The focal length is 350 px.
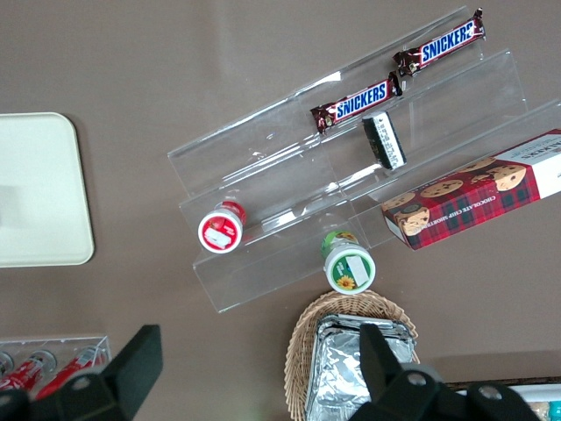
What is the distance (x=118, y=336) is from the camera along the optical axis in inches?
25.38

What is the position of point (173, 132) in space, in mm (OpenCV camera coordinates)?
(-180, -120, 557)

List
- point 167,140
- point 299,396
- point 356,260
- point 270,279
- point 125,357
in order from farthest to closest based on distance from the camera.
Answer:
1. point 299,396
2. point 167,140
3. point 270,279
4. point 356,260
5. point 125,357

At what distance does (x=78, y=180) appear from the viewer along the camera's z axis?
576 millimetres

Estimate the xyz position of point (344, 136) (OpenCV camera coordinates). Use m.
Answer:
(0.095, -0.115, 0.557)

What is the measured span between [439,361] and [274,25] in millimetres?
647

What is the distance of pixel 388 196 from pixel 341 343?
248 millimetres

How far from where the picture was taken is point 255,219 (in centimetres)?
58.1

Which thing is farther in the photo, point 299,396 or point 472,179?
point 299,396

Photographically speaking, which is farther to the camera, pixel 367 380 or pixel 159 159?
pixel 159 159

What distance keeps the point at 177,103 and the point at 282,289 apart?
357 millimetres

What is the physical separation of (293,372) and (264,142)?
0.398 m

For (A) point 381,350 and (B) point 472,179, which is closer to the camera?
(A) point 381,350

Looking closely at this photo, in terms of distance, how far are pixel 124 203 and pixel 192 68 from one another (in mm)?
247

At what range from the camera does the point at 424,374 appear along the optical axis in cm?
10.1

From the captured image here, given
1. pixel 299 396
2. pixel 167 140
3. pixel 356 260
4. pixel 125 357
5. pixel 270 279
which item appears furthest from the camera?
pixel 299 396

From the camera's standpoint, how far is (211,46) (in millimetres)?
531

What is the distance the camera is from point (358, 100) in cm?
46.3

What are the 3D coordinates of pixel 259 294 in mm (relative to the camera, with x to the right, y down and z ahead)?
(-39, 126, 507)

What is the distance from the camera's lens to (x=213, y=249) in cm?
42.3

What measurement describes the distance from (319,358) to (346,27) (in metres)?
0.513

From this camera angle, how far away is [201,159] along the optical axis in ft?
1.841

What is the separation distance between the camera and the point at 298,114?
0.546m
